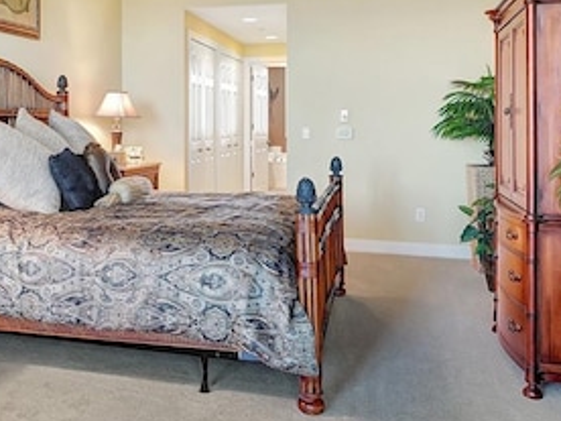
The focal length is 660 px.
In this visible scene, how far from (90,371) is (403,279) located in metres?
2.89

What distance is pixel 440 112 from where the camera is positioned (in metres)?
6.20

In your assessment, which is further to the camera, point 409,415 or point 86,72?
point 86,72

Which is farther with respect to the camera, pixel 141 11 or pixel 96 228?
pixel 141 11

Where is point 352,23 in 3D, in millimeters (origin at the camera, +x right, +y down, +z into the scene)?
(640, -1747, 6264)

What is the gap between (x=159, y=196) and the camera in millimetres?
4326

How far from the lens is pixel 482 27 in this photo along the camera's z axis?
20.0ft

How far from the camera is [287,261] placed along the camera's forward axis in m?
2.88

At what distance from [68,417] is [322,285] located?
4.19 feet

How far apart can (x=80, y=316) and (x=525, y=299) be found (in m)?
2.04

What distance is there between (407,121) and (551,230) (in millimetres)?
3254

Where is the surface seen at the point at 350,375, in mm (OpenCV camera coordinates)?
(311, 778, 3268)

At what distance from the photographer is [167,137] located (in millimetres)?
6496

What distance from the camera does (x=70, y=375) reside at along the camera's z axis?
307cm

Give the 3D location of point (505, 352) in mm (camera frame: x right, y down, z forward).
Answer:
(1125, 727, 3686)

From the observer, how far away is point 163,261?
2.89 meters

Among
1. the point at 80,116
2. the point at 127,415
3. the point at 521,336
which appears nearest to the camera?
the point at 127,415

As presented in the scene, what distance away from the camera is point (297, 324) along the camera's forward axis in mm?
2784

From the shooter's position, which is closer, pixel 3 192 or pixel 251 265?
pixel 251 265

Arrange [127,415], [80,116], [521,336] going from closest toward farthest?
1. [127,415]
2. [521,336]
3. [80,116]

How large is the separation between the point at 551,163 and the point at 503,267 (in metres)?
0.77

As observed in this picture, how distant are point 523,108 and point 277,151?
8680mm

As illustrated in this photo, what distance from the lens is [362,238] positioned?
21.3 ft
